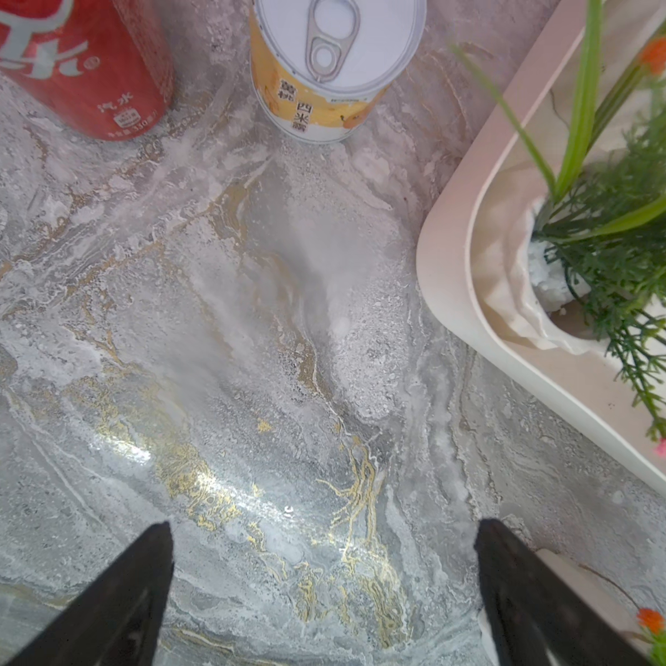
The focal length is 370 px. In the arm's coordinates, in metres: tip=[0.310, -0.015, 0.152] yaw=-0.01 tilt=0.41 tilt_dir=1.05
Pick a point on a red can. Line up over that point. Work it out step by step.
Red can: pixel (84, 51)
Where the gripper would land: (279, 388)
Offset right in the picture ≈ -0.068 m
Offset up in the picture ≈ 0.130 m
Picture right, in the arm's axes = (cos(yaw), sin(yaw)) = (cos(-0.01), sin(-0.01)) = (1.000, -0.010)
Picture up, in the arm's axes = (-sin(yaw), cos(yaw)) = (0.010, 1.000)
Move = offset right * picture right + offset up * picture up = -0.068 * (1.000, -0.010) + 0.130 * (0.010, 1.000) = (-0.067, 0.131) m
Target = tip + move = (0.310, -0.015) + (-0.067, 0.131) = (0.243, 0.116) m
Distance to move = sqrt((-0.067)^2 + 0.131^2) = 0.147 m
Lined up to begin with (within 0.02 m)? 0.147 >= 0.02, so no
